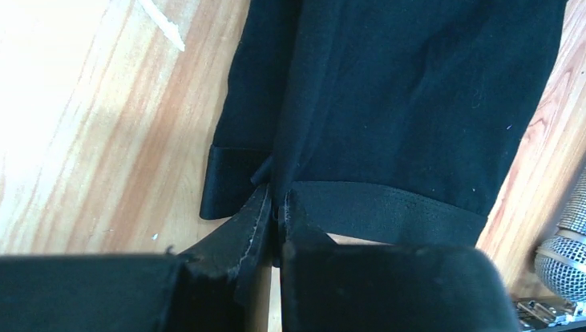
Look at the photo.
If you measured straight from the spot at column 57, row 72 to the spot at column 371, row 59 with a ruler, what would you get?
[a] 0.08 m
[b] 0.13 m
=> [b] 0.13 m
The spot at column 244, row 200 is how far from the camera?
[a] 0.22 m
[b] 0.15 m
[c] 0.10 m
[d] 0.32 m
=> [b] 0.15 m
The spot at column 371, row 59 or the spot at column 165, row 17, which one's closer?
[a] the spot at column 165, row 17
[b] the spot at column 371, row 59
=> [a] the spot at column 165, row 17
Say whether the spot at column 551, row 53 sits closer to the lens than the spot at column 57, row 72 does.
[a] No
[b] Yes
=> [a] No
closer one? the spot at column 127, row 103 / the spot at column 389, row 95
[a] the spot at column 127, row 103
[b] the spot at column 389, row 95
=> [a] the spot at column 127, row 103
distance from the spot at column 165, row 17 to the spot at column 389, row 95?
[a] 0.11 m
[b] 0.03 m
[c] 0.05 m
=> [a] 0.11 m
